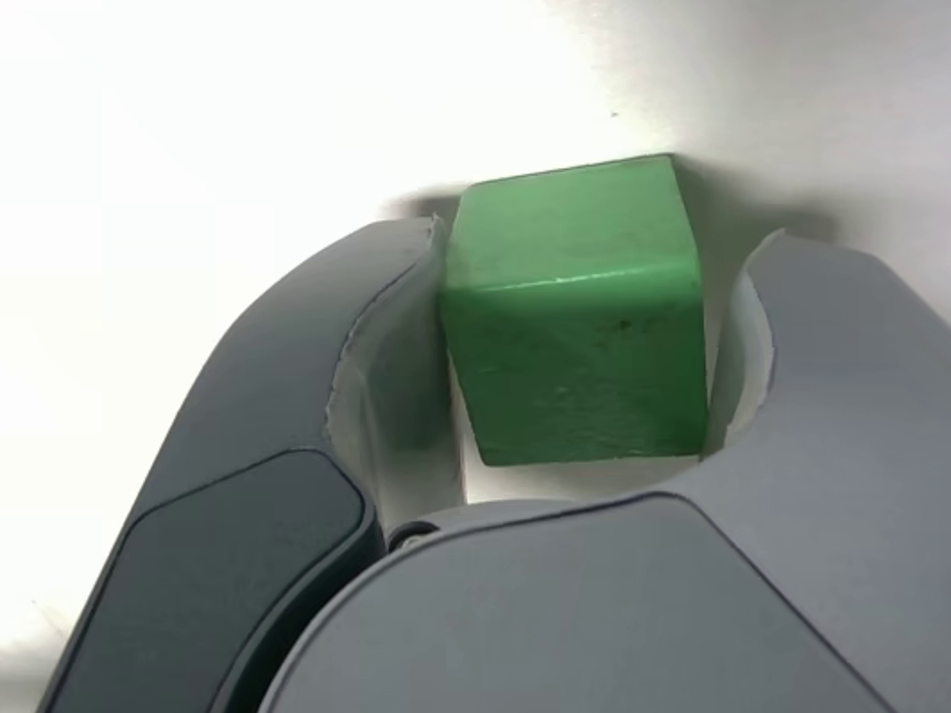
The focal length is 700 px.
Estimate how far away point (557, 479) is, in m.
0.179
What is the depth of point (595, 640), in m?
0.052
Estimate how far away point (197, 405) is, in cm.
8.2
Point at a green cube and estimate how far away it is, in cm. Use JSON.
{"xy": [577, 309], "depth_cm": 10.6}
